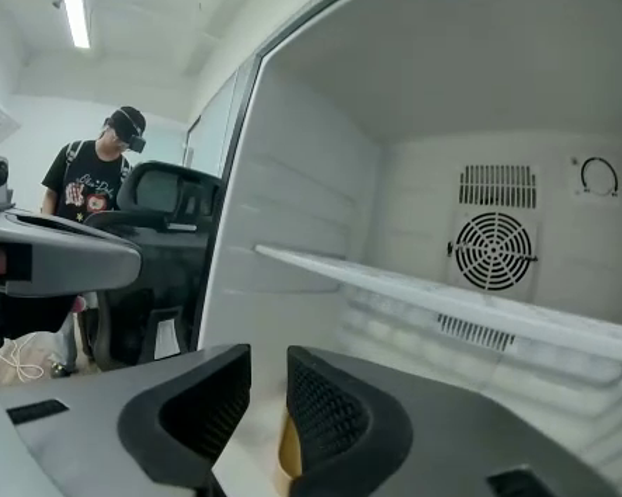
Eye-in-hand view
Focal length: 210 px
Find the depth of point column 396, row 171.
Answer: 29.2cm.
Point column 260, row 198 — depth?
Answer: 19.4cm.
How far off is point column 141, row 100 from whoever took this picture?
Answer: 232.8cm.
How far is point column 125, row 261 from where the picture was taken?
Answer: 9.0cm.
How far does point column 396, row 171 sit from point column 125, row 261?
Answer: 32.2cm.
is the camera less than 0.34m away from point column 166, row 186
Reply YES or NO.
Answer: NO.
